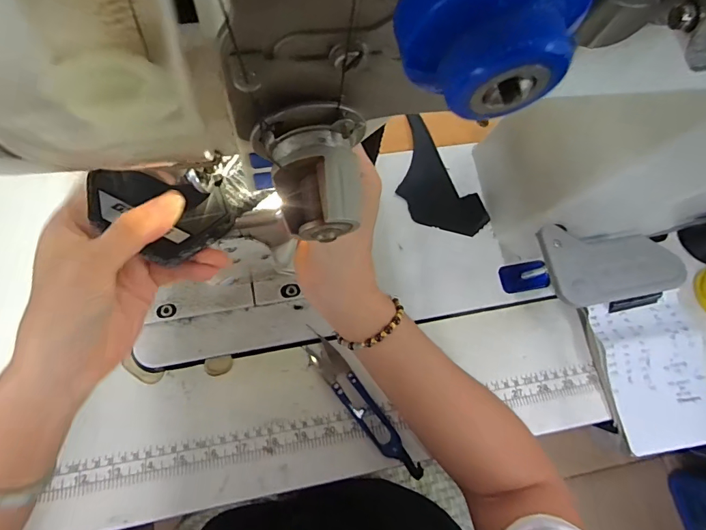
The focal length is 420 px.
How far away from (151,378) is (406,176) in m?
0.32

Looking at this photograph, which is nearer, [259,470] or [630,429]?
[259,470]

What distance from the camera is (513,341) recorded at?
1.397ft

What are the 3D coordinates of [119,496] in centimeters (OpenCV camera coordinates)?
(-19.3, 19.0, 34.9)

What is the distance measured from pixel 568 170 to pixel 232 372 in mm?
335

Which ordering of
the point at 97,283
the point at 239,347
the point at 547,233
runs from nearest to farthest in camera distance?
the point at 97,283, the point at 547,233, the point at 239,347

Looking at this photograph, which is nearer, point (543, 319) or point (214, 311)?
point (214, 311)

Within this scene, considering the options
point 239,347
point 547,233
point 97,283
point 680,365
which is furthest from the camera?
point 680,365

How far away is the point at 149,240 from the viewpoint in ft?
0.69

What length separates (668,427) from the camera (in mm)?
421

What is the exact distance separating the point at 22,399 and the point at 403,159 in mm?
383

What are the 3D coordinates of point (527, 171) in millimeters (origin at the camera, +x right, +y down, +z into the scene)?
(159, -87, 389)

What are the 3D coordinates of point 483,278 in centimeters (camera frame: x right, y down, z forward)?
(13.7, 1.3, 45.1)

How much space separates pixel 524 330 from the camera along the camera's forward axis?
1.420 ft

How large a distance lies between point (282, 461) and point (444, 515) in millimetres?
275

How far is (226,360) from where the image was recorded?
391 millimetres

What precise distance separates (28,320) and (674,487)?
195.5 cm

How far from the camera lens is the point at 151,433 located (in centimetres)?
36.4

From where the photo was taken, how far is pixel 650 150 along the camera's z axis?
256 millimetres

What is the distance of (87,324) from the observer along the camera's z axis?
20.7cm

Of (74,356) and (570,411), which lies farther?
(570,411)

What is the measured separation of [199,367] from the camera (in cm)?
38.8

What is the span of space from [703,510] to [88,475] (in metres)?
1.78
